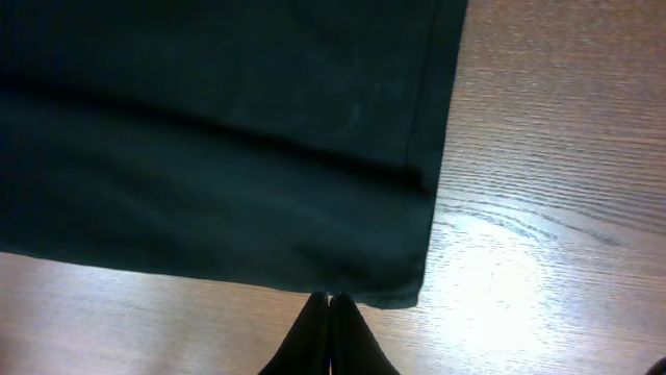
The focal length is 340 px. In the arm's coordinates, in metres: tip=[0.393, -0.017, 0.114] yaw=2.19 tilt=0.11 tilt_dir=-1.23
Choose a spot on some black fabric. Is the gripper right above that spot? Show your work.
Black fabric: pixel (223, 125)
Going straight down, the gripper lands at: (352, 166)
Offset right in the picture ≈ -0.079 m
Offset up in the picture ≈ 0.023 m
Picture right, in the arm's axes = (cos(yaw), sin(yaw)) = (cos(2.19), sin(2.19)) = (-0.580, 0.814)
Picture up, in the arm's axes = (-sin(yaw), cos(yaw)) = (-0.814, -0.580)
Move = offset right × picture right + offset up × picture up = -0.079 × (-0.580, 0.814) + 0.023 × (-0.814, -0.580) = (0.027, -0.078) m
New position = tip + move = (0.393, -0.017) + (0.027, -0.078) = (0.420, -0.095) m
Distance to move = √(0.027² + (-0.078)²) = 0.083 m
Lined up (within 0.02 m)? 0.083 ≥ 0.02, so no
